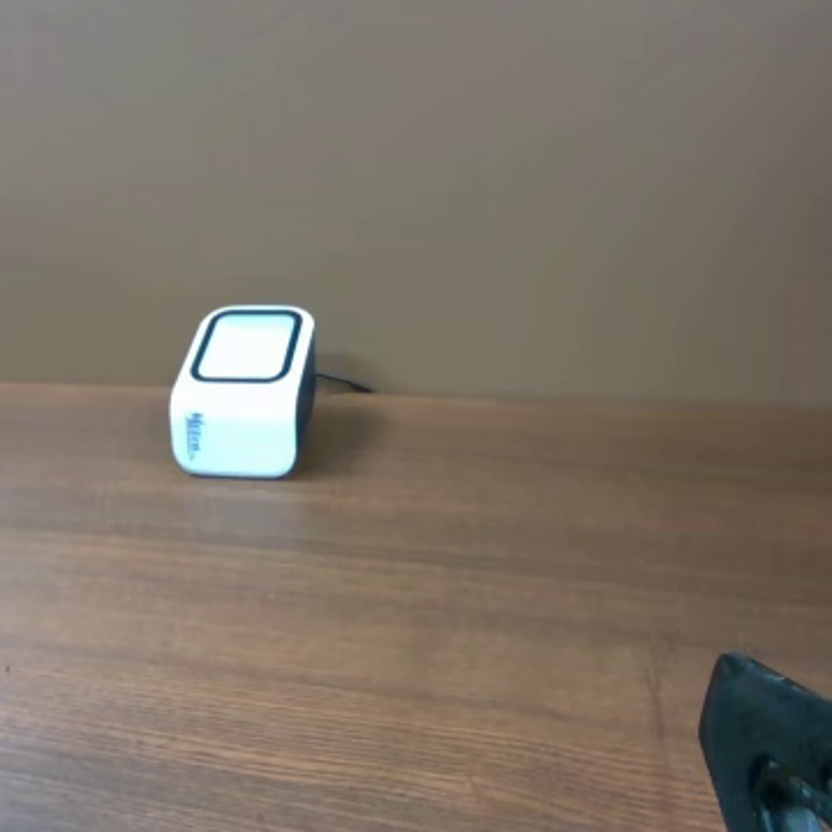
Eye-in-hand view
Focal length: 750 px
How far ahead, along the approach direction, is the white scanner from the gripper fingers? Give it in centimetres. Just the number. 40
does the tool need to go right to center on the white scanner No
